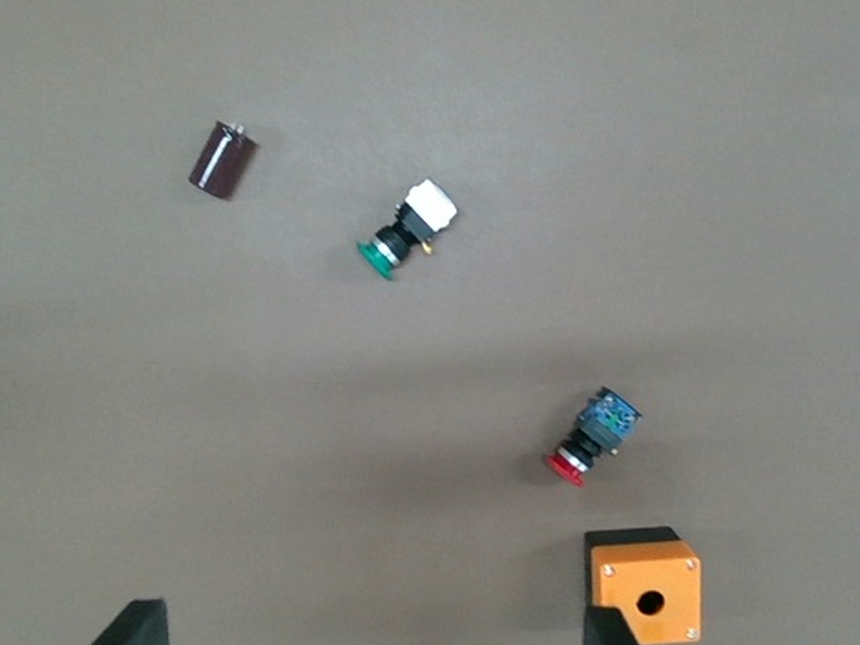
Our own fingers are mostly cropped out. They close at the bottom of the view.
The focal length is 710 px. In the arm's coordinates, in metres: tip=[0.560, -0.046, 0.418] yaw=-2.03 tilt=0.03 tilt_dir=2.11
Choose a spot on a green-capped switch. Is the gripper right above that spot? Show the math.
Green-capped switch: pixel (404, 227)
Spot straight below the gripper: (417, 364)
Error right in the picture ≈ -0.007 m
Error up in the picture ≈ 0.109 m
Picture right, in the arm's axes = (cos(yaw), sin(yaw)) = (cos(-2.03), sin(-2.03)) = (-0.443, -0.896)
Picture up, in the arm's axes = (-sin(yaw), cos(yaw)) = (0.896, -0.443)
Move = error right × picture right + error up × picture up = -0.007 × (-0.443, -0.896) + 0.109 × (0.896, -0.443) = (0.101, -0.042) m
New position = tip + move = (0.560, -0.046) + (0.101, -0.042) = (0.661, -0.088) m
Length of the move = √(0.101² + (-0.042)²) = 0.109 m
Lined up (within 0.02 m)? 0.109 ≥ 0.02, so no
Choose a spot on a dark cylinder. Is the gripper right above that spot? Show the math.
Dark cylinder: pixel (221, 158)
Spot straight below the gripper: (417, 364)
Error right in the picture ≈ -0.144 m
Error up in the picture ≈ 0.162 m
Picture right, in the arm's axes = (cos(yaw), sin(yaw)) = (cos(-2.03), sin(-2.03)) = (-0.443, -0.896)
Picture up, in the arm's axes = (-sin(yaw), cos(yaw)) = (0.896, -0.443)
Move = error right × picture right + error up × picture up = -0.144 × (-0.443, -0.896) + 0.162 × (0.896, -0.443) = (0.209, 0.057) m
New position = tip + move = (0.560, -0.046) + (0.209, 0.057) = (0.769, 0.011) m
Length of the move = √(0.209² + 0.057²) = 0.217 m
Lined up (within 0.02 m)? 0.217 ≥ 0.02, so no
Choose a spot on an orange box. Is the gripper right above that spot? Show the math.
Orange box: pixel (647, 583)
Spot straight below the gripper: (417, 364)
Error right in the picture ≈ 0.177 m
Error up in the picture ≈ -0.166 m
Picture right, in the arm's axes = (cos(yaw), sin(yaw)) = (cos(-2.03), sin(-2.03)) = (-0.443, -0.896)
Picture up, in the arm's axes = (-sin(yaw), cos(yaw)) = (0.896, -0.443)
Move = error right × picture right + error up × picture up = 0.177 × (-0.443, -0.896) + (-0.166) × (0.896, -0.443) = (-0.227, -0.085) m
New position = tip + move = (0.560, -0.046) + (-0.227, -0.085) = (0.333, -0.131) m
Length of the move = √((-0.227)² + (-0.085)²) = 0.242 m
Lined up (within 0.02 m)? 0.242 ≥ 0.02, so no
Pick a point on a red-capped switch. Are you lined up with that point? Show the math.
Red-capped switch: pixel (592, 433)
Spot straight below the gripper: (417, 364)
Error right in the picture ≈ 0.138 m
Error up in the picture ≈ -0.054 m
Picture right, in the arm's axes = (cos(yaw), sin(yaw)) = (cos(-2.03), sin(-2.03)) = (-0.443, -0.896)
Picture up, in the arm's axes = (-sin(yaw), cos(yaw)) = (0.896, -0.443)
Move = error right × picture right + error up × picture up = 0.138 × (-0.443, -0.896) + (-0.054) × (0.896, -0.443) = (-0.110, -0.100) m
New position = tip + move = (0.560, -0.046) + (-0.110, -0.100) = (0.450, -0.146) m
Length of the move = √((-0.110)² + (-0.100)²) = 0.149 m
Lined up (within 0.02 m)? 0.149 ≥ 0.02, so no
